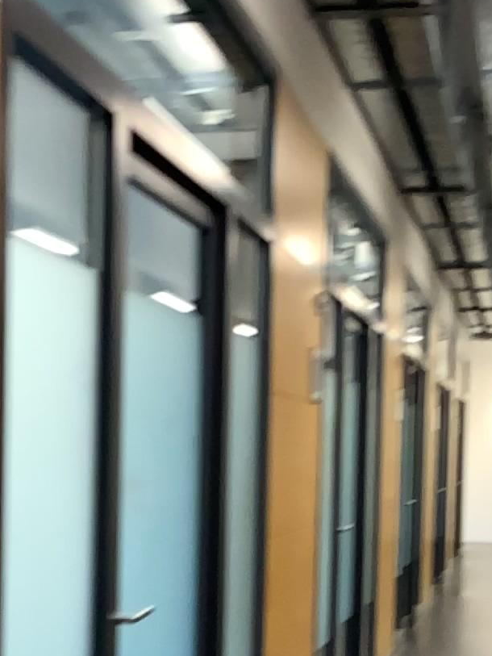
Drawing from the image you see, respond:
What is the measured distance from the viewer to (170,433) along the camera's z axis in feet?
11.0

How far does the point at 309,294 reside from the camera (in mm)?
4974

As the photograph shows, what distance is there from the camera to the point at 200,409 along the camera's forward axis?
355cm

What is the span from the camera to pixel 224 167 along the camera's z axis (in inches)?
163

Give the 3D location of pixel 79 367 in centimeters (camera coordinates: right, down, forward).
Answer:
(-32, 8, 251)

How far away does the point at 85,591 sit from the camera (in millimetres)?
2504

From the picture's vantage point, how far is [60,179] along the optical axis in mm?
2522

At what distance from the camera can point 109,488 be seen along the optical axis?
106 inches

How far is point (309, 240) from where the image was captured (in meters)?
5.01

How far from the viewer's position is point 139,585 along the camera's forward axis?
3.15 metres
